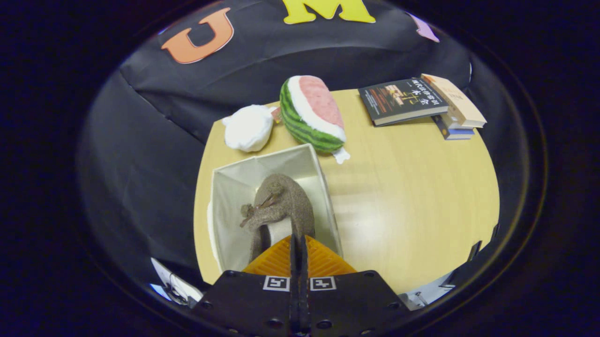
- Which sits further from the lens, the surface at (232, 267) or the light wooden bench @ (412, 196)?
1. the surface at (232, 267) 2. the light wooden bench @ (412, 196)
- 2
- Tell me how much more distant the surface at (259, 104) is than the surface at (340, 152).
1. 10.1 inches 2. 2.1 inches 3. 4.6 inches
- 1
- Which has the larger depth value, the surface at (232, 258) or the surface at (370, 172)?
1. the surface at (232, 258) 2. the surface at (370, 172)
- 2
- Work out how far the surface at (265, 98) is from the light wooden bench @ (412, 196).
1. 28.2 inches 2. 57.8 inches
- 1
- What's the camera depth reading for the surface at (236, 136)?
1. 15.3 inches 2. 26.7 inches
- 1
- Where along the depth axis is the surface at (265, 98), counting from the camera?
1. 24.2 inches 2. 38.0 inches
- 1
